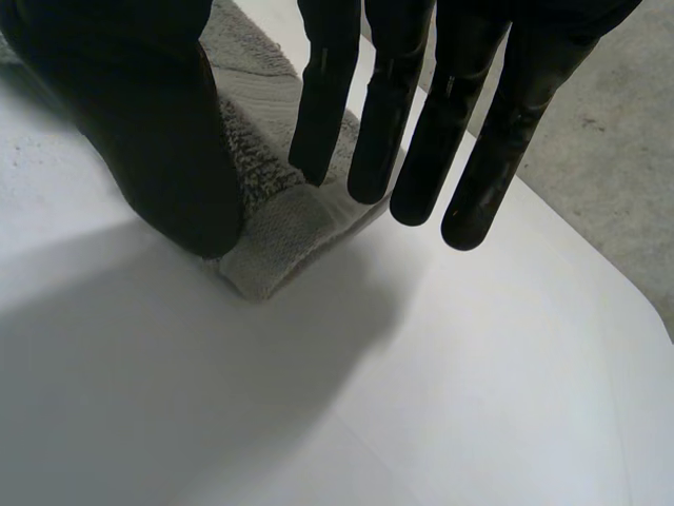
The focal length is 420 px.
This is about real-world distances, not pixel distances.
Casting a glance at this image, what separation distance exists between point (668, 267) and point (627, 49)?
28.3 cm

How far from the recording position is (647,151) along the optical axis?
0.512 metres

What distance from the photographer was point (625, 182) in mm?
534

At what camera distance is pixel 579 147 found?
0.543 metres

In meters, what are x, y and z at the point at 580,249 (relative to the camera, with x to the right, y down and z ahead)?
(0.309, 0.000, 0.515)

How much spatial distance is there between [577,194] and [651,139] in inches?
3.98

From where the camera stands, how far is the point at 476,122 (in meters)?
0.589

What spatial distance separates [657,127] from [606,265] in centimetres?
17.8

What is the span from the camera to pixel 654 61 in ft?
1.580

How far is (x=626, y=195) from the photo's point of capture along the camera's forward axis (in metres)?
0.538

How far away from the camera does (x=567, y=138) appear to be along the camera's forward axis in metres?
0.546

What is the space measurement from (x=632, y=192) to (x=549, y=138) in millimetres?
125

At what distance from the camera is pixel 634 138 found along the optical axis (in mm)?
514

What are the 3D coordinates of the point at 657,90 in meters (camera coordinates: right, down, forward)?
(0.386, -0.190, 0.489)
